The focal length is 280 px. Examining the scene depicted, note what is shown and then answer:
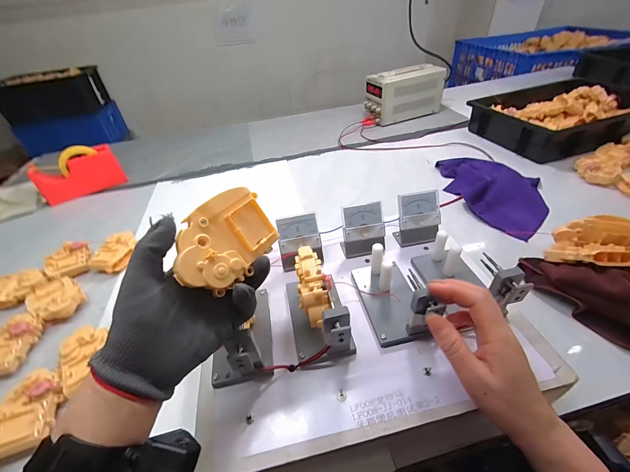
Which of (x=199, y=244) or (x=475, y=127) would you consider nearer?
(x=199, y=244)

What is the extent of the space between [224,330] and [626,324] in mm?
528

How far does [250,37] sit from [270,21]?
17.2 cm

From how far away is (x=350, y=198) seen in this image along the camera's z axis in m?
0.735

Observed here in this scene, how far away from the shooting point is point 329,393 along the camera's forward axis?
30.3cm

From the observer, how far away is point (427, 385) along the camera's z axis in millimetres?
302

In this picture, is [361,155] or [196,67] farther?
[196,67]

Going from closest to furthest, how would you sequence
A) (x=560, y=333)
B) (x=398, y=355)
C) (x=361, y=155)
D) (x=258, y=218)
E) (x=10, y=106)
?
(x=258, y=218) < (x=398, y=355) < (x=560, y=333) < (x=361, y=155) < (x=10, y=106)

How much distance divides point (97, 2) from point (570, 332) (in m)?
2.764

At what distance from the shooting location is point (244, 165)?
0.888 meters

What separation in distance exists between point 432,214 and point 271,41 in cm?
219.8

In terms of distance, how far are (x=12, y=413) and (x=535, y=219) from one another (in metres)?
0.888

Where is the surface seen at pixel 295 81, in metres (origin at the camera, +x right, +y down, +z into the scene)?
(-0.156, -1.222, 2.227)

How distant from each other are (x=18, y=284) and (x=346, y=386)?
1.980 ft

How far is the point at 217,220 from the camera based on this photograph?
247 millimetres

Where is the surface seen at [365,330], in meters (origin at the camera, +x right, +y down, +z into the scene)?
(0.064, 0.119, 0.355)

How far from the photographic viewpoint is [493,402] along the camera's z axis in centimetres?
23.9

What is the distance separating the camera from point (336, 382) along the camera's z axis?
0.310 metres

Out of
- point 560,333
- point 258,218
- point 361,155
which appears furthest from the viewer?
point 361,155

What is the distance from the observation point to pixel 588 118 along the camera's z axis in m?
0.787

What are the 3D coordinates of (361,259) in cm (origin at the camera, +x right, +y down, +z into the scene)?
(7.5, 3.7, 44.9)

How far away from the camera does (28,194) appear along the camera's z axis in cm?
76.1

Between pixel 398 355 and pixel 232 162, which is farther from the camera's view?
pixel 232 162
